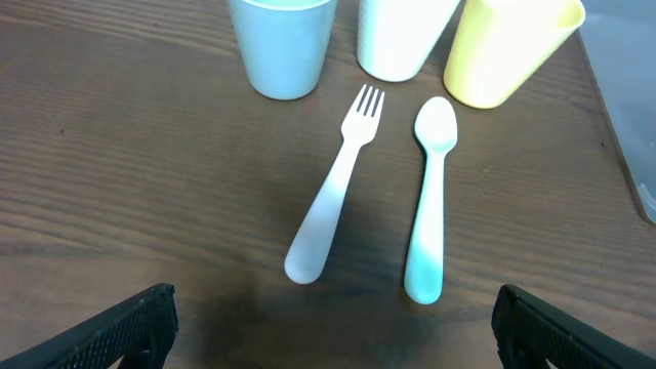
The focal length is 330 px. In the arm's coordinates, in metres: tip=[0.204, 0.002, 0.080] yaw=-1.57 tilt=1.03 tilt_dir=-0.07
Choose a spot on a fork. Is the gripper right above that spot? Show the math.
Fork: at (305, 257)
Spot straight below the gripper: (307, 346)
Error right in the picture ≈ -0.003 m
Error up in the picture ≈ 0.047 m
Picture right, in the arm's axes = (cos(yaw), sin(yaw)) = (cos(-1.57), sin(-1.57)) = (0.001, -1.000)
Picture up, in the arm's axes = (-sin(yaw), cos(yaw)) = (1.000, 0.001)
Move = error right × picture right + error up × picture up = -0.003 × (0.001, -1.000) + 0.047 × (1.000, 0.001) = (0.047, 0.003) m
New position = tip + move = (0.204, 0.002) + (0.047, 0.003) = (0.251, 0.005) m
Distance to move = √(0.047² + 0.003²) = 0.047 m
Lined up (within 0.02 m)? 0.047 ≥ 0.02, so no
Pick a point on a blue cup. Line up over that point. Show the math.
Blue cup: at (283, 27)
Spot straight below the gripper: (307, 346)
Error right in the picture ≈ -0.026 m
Error up in the picture ≈ 0.162 m
Picture right, in the arm's axes = (cos(yaw), sin(yaw)) = (cos(-1.57), sin(-1.57)) = (0.001, -1.000)
Picture up, in the arm's axes = (-sin(yaw), cos(yaw)) = (1.000, 0.001)
Move = error right × picture right + error up × picture up = -0.026 × (0.001, -1.000) + 0.162 × (1.000, 0.001) = (0.162, 0.026) m
New position = tip + move = (0.204, 0.002) + (0.162, 0.026) = (0.366, 0.028) m
Distance to move = √(0.162² + 0.026²) = 0.164 m
Lined up before the move (within 0.02 m)? 0.164 ≥ 0.02, so no
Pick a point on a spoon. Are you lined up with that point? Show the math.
Spoon: at (436, 126)
Spot straight below the gripper: (307, 346)
Error right in the picture ≈ 0.090 m
Error up in the picture ≈ 0.153 m
Picture right, in the arm's axes = (cos(yaw), sin(yaw)) = (cos(-1.57), sin(-1.57)) = (0.001, -1.000)
Picture up, in the arm's axes = (-sin(yaw), cos(yaw)) = (1.000, 0.001)
Move = error right × picture right + error up × picture up = 0.090 × (0.001, -1.000) + 0.153 × (1.000, 0.001) = (0.153, -0.090) m
New position = tip + move = (0.204, 0.002) + (0.153, -0.090) = (0.357, -0.088) m
Distance to move = √(0.153² + (-0.090)²) = 0.178 m
Lined up (within 0.02 m)? 0.178 ≥ 0.02, so no
